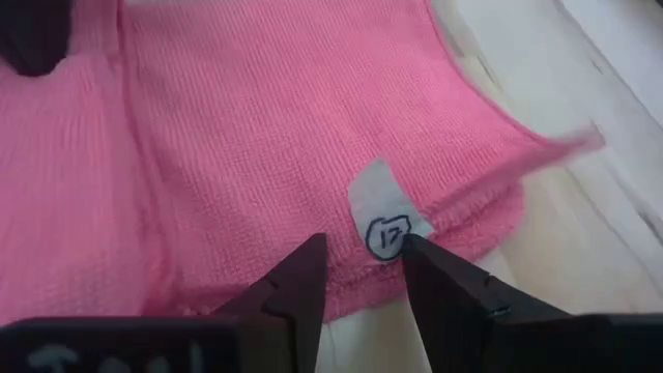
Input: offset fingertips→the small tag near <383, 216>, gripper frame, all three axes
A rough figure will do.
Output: right: 1 cm; up: 1 cm; forward: 1 cm
